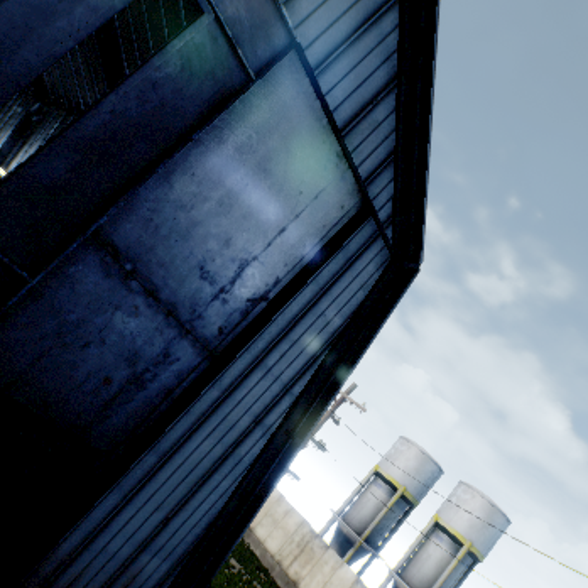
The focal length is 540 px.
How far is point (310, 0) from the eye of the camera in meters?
8.78

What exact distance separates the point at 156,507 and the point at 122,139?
7.27 meters

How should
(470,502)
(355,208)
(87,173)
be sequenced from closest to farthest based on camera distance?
(87,173)
(355,208)
(470,502)

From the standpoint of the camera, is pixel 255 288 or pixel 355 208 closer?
pixel 255 288

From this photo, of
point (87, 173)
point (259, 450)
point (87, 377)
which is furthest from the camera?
point (259, 450)

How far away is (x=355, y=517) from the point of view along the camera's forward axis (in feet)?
126

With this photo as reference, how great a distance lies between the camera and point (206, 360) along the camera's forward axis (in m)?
10.3

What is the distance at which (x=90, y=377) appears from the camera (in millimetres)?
8926

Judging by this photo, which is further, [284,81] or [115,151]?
[284,81]

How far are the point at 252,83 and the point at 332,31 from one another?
1927 millimetres

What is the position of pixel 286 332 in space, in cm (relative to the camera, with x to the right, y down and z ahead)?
(-15, 80, 1132)

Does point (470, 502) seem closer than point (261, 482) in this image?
No

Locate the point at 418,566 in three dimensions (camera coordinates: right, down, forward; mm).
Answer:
(8123, 17812, 34643)

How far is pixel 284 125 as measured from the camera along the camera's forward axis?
369 inches

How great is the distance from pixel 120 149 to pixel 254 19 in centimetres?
280

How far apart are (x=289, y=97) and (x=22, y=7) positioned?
4.14 meters

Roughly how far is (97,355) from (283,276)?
3.73 metres

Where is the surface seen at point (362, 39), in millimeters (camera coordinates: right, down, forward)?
(1231, -4526, 9693)

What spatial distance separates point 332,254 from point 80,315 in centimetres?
495

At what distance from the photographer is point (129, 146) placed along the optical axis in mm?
7758

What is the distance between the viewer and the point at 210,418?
10.9 m

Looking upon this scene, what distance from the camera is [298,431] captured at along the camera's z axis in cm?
1261

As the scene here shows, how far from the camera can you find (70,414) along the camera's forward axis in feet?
29.4
